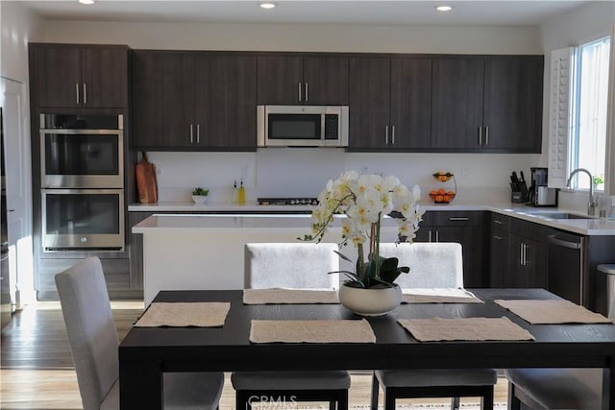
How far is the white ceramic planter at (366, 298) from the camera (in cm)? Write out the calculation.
Endpoints: (339, 299), (401, 301)
Actual size: about 21.4 cm
Size in pixels = sqrt((401 - 339)^2 + (301 - 299)^2) = 62 px
Focal length: about 620 px
Depth = focal length * actual size / size in pixels = 620 * 21.4 / 62 = 214.0 cm
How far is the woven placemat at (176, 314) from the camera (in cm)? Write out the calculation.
Endpoints: (142, 314), (227, 314)
Actual size: about 29.6 cm
Size in pixels = 227 - 142 = 85 px
Depth = focal length * actual size / size in pixels = 620 * 29.6 / 85 = 215.9 cm
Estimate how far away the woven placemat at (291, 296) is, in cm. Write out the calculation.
Endpoints: (243, 296), (338, 295)
Actual size: about 37.8 cm
Size in pixels = sqrt((338 - 243)^2 + (296 - 295)^2) = 95 px
Depth = focal length * actual size / size in pixels = 620 * 37.8 / 95 = 246.7 cm
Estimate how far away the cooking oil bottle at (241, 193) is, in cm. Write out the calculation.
Endpoints: (241, 180), (241, 204)
Actual size: about 22.6 cm
Size in pixels = 204 - 180 = 24 px
Depth = focal length * actual size / size in pixels = 620 * 22.6 / 24 = 583.8 cm
